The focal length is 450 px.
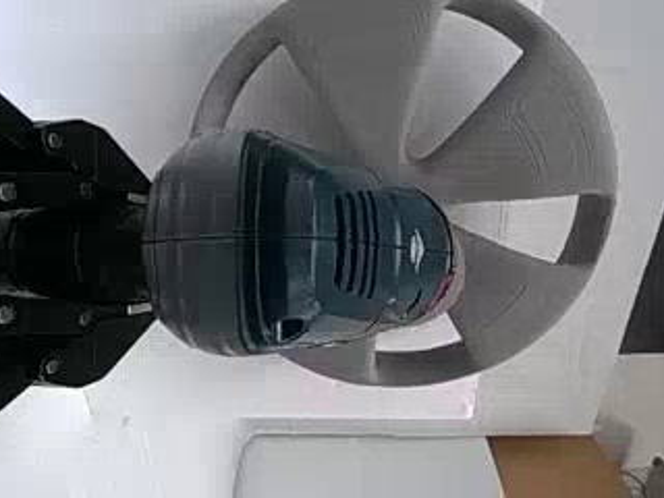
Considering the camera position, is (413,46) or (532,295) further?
(532,295)

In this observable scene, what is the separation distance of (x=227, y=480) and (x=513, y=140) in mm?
1055

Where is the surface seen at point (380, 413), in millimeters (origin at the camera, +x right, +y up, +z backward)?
(51, -170, -460)

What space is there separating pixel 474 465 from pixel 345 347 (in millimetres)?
1066

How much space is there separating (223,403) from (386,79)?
351 millimetres

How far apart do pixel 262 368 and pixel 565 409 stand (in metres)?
1.116

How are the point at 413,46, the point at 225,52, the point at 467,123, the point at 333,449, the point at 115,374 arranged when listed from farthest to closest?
the point at 333,449, the point at 115,374, the point at 225,52, the point at 467,123, the point at 413,46

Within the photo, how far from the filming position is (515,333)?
1.036 feet

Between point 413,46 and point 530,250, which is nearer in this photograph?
point 413,46

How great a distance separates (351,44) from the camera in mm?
259

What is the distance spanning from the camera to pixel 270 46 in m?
0.282

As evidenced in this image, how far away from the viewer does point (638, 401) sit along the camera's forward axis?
1296 mm

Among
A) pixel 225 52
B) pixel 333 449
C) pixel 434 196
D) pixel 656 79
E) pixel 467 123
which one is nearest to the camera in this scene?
pixel 467 123

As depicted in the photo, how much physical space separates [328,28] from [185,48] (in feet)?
0.411

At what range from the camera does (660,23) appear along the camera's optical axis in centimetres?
82.4

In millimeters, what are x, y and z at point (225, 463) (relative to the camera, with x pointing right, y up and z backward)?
(-247, -498, -1034)

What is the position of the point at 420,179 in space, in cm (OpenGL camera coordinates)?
(5.9, 4.7, -29.9)

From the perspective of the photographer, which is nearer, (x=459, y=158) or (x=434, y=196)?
(x=459, y=158)

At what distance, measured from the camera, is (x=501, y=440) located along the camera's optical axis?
1.269 metres

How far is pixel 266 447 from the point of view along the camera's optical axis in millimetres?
1232

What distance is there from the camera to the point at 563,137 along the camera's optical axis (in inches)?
10.19

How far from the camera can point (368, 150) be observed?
0.955 feet

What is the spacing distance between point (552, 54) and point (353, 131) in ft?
0.397
